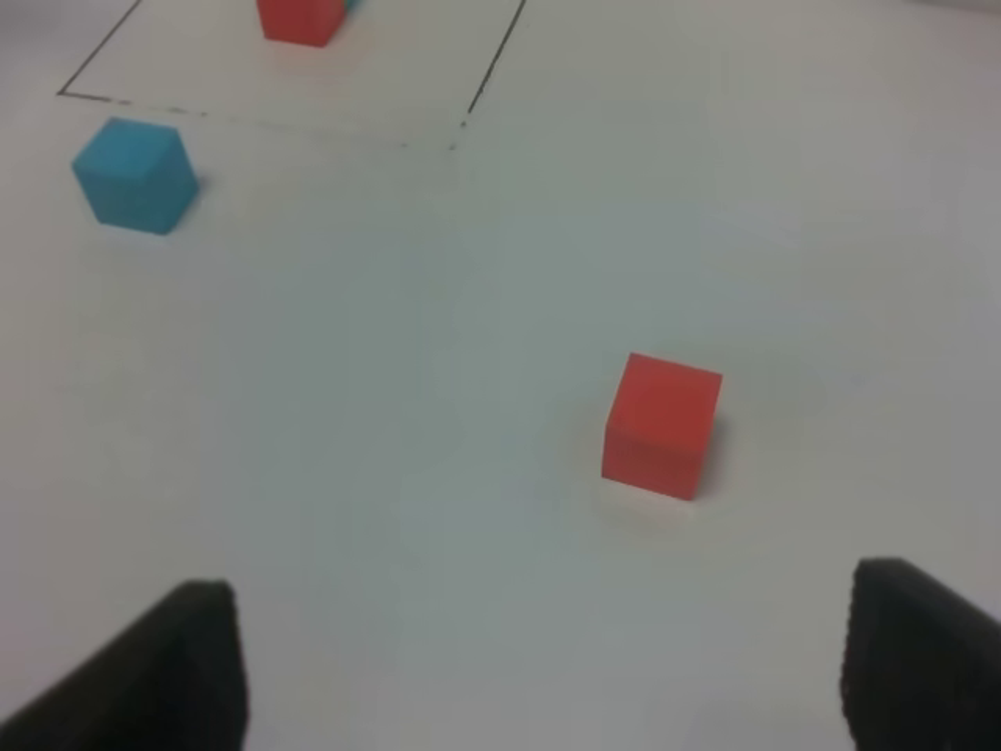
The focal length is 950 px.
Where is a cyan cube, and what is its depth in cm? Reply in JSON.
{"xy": [138, 174], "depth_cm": 46.5}
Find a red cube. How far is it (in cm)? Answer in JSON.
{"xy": [663, 424], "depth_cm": 37.3}
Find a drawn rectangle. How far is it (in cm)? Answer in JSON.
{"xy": [485, 69], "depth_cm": 58.3}
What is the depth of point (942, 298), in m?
0.458
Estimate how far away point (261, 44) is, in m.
0.602
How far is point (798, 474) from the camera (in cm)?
39.7
